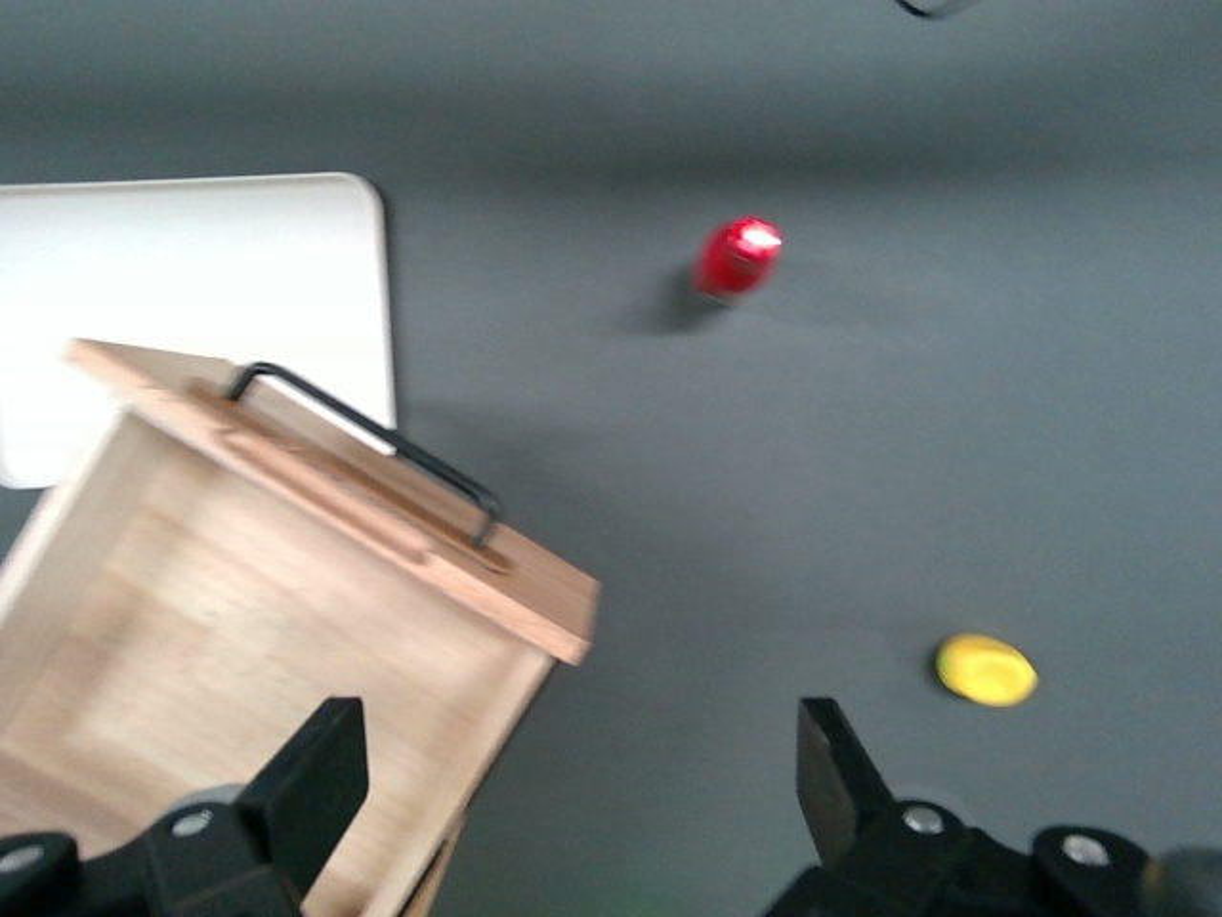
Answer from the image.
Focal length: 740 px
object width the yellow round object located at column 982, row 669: 5.7 centimeters
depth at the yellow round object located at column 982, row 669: 65.0 centimeters
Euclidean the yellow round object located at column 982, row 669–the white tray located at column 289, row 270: 71.5 centimeters
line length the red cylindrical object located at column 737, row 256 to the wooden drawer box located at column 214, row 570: 40.1 centimeters
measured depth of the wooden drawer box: 47.7 centimeters
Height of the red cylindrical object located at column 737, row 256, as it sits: 18.8 centimeters
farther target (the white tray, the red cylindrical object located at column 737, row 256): the white tray
